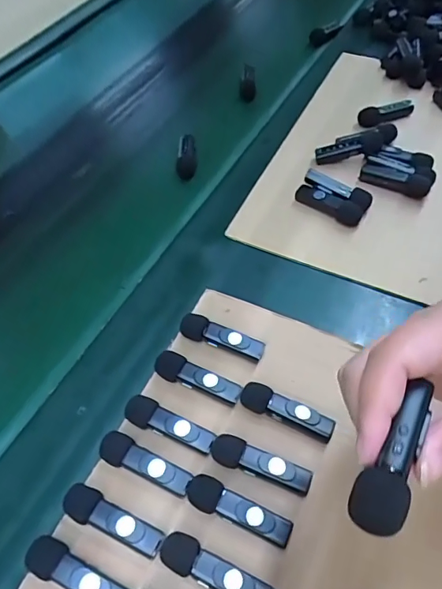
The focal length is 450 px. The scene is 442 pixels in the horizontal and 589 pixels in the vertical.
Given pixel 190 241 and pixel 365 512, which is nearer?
pixel 365 512

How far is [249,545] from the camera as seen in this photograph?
10.65 inches

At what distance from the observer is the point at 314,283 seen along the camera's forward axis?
37.6cm

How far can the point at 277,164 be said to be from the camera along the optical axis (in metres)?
0.746

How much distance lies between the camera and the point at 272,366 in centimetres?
33.7

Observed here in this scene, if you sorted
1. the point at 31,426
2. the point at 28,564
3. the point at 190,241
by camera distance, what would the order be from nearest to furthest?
1. the point at 28,564
2. the point at 31,426
3. the point at 190,241

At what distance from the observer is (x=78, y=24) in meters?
0.935

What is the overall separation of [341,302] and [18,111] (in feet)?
3.239

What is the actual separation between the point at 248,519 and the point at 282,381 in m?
0.099

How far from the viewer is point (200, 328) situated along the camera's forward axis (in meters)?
0.344

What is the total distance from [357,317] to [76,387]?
22.3cm

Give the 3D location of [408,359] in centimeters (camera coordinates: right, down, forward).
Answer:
(7.5, 2.6, 18.2)

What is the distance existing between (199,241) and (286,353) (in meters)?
0.137

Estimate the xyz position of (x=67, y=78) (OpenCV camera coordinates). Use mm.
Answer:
(-348, -489, 1030)

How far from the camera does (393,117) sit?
49.9 cm

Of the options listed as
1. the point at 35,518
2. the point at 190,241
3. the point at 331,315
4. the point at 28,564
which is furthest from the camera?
the point at 190,241

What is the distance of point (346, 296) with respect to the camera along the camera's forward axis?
37.3 cm

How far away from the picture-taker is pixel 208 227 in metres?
0.432

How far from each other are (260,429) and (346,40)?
568 mm

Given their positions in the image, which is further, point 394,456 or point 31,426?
point 31,426

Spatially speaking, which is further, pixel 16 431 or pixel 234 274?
pixel 234 274

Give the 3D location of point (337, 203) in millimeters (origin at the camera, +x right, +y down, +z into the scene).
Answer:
(105, -82, 411)
